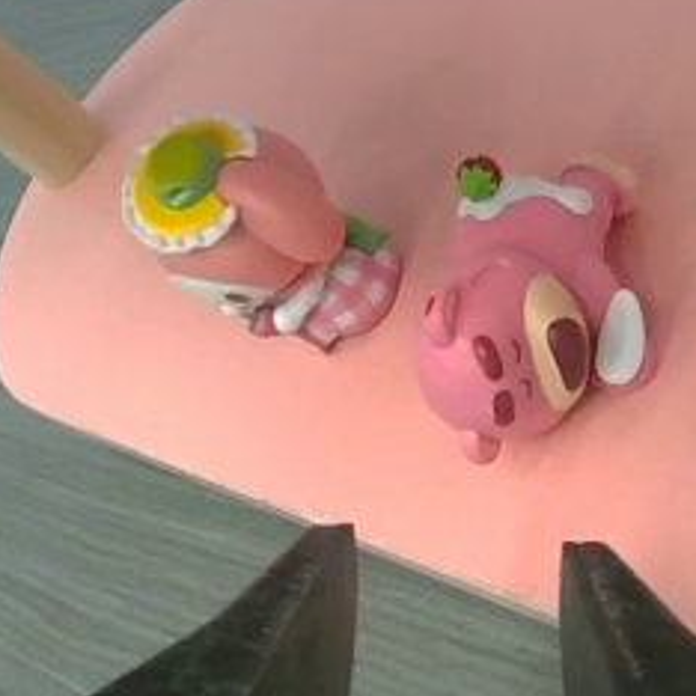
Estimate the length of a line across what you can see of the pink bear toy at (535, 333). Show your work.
Physical span ≈ 4.9 cm
Edge pixels: (535, 176), (535, 435)
Span in the image = 435 - 176 = 259 px
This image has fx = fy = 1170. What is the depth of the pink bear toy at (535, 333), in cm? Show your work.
Depth = focal length × physical span / span in the image = 1170 × 4.9 / 259 = 22.1 cm
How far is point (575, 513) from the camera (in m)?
0.21
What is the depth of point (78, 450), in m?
0.37
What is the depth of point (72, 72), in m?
0.52
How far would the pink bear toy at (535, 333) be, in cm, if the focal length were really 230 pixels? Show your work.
Depth = focal length × physical span / span in the image = 230 × 4.9 / 259 = 4.4 cm
